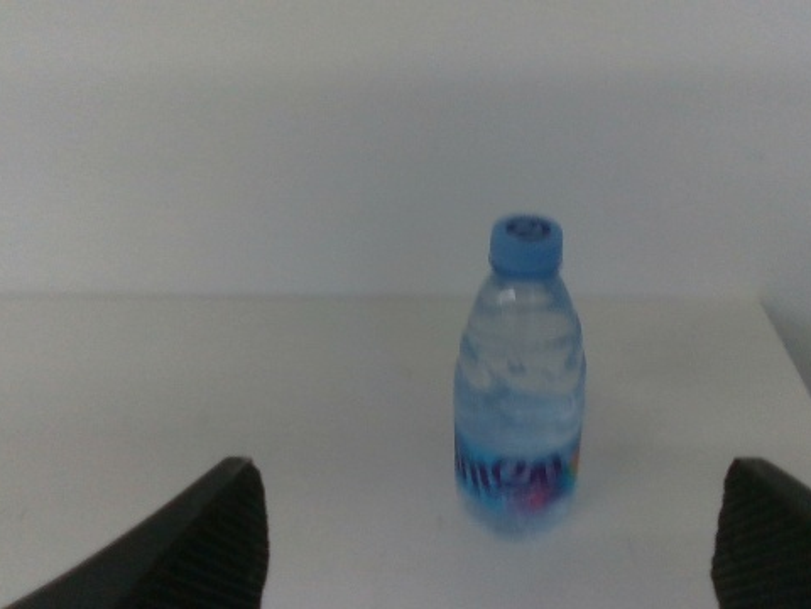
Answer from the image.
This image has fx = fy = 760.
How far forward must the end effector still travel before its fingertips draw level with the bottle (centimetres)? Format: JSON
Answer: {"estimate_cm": 22.8}
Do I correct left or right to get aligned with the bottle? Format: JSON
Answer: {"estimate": "right"}
